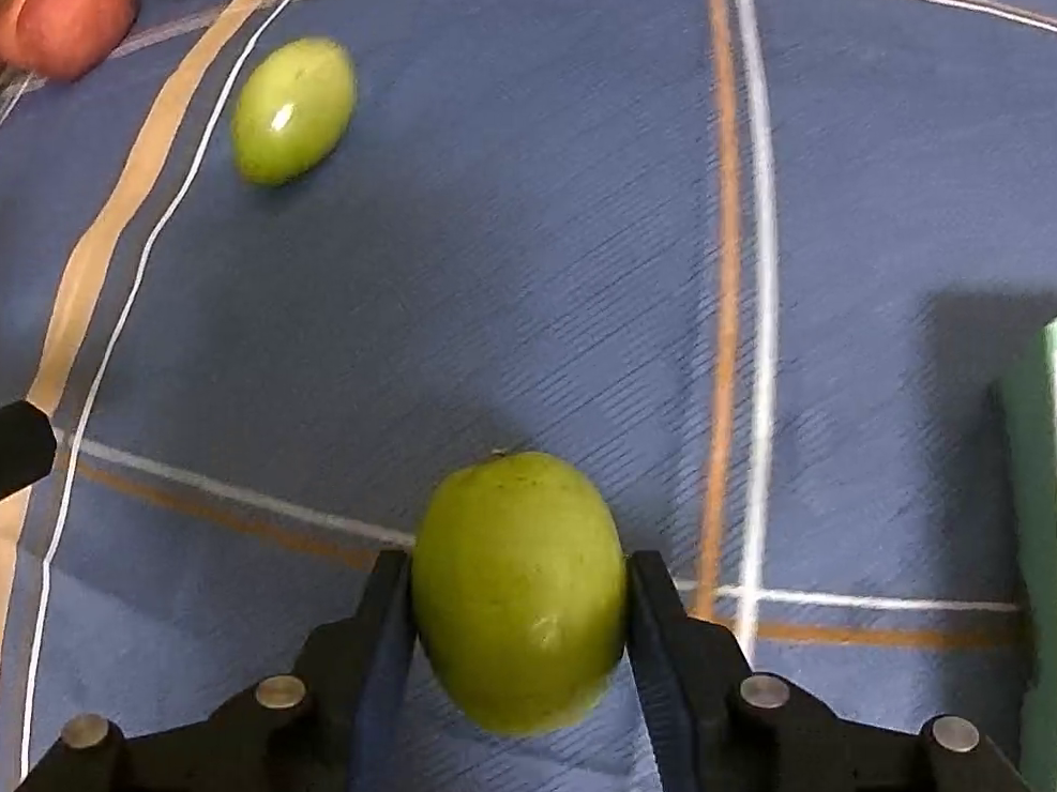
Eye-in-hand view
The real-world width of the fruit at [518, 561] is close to 1.4 inches.
